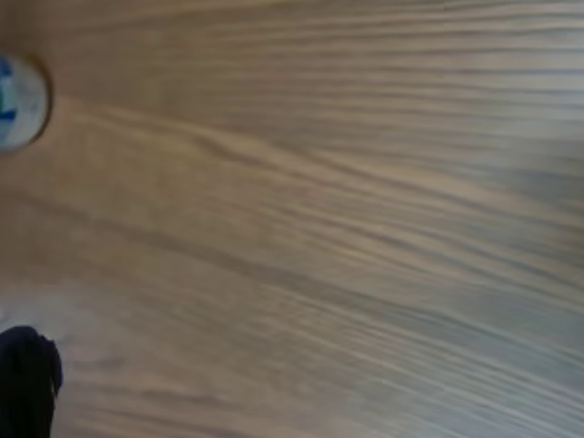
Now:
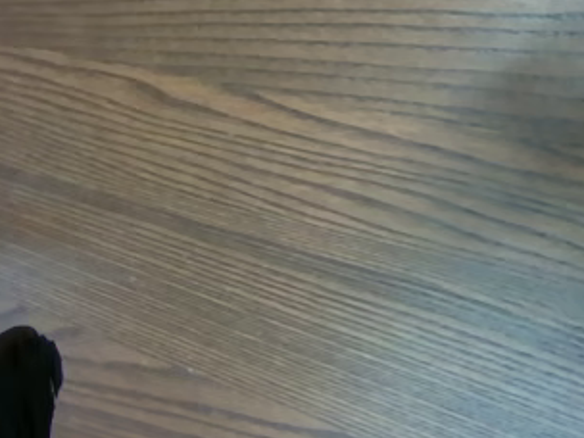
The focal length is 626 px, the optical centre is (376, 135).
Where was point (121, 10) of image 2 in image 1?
[194, 77]
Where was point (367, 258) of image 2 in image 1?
[391, 292]
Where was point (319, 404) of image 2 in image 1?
[340, 429]
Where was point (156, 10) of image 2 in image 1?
[224, 78]
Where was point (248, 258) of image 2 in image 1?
[285, 292]
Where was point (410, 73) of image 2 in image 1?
[433, 135]
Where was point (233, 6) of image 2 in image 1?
[289, 77]
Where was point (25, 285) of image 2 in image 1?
[76, 317]
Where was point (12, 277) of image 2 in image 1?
[65, 310]
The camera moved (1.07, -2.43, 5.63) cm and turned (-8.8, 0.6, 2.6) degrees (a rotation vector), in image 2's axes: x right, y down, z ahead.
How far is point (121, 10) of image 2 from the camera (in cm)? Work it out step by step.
Same point in image 1: (194, 77)
Lens distortion: small
Corrected for the turn = (194, 77) rotated by (8.8, -0.6, -2.6) degrees = (177, -14)
Parallax in x = 177 - 121 = 56 px
Pixels from centre = 177 - 376 = -199 px
Depth = (focal length · move right - pixels from centre · move ahead) / parallax = (626 · 1.07 - (-199) · 5.63) / 56 = (669.82 - (-1120.37)) / 56 = 1790.19 / 56 = 32.0 cm
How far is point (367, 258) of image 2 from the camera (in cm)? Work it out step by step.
Same point in image 1: (391, 292)
Lens distortion: small
Corrected for the turn = (391, 292) rotated by (8.8, -0.6, -2.6) degrees = (389, 192)
Parallax in y = 192 - 258 = -66 px
Pixels from centre = 192 - 135 = 57 px
Depth = (focal length · move down - pixels from centre · move ahead) / parallax = (626 · (-2.43) - 57 · 5.63) / (-66) = (-1521.18 - 320.91) / (-66) = -1842.09 / (-66) = 27.9 cm
